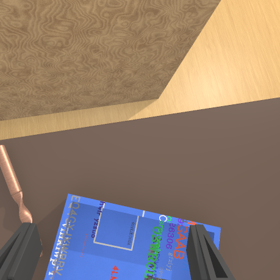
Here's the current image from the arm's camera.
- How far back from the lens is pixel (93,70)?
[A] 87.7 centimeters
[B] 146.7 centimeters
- [A]
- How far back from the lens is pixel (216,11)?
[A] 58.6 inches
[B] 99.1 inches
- [A]
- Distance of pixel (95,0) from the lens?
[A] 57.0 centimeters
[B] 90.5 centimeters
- [A]
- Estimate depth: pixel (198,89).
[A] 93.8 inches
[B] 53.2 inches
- [B]
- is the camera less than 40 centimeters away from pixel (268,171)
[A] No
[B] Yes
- [B]
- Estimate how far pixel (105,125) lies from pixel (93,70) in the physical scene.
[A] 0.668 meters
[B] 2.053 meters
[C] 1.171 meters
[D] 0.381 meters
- [A]
